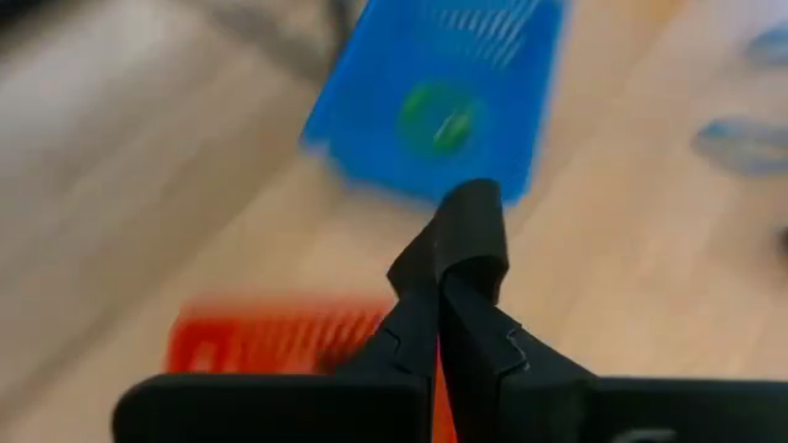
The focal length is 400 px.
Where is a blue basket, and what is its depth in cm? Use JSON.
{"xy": [425, 118], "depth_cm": 26.8}
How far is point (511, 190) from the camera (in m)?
0.192
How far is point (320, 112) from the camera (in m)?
0.205
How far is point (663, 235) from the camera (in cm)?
24.5
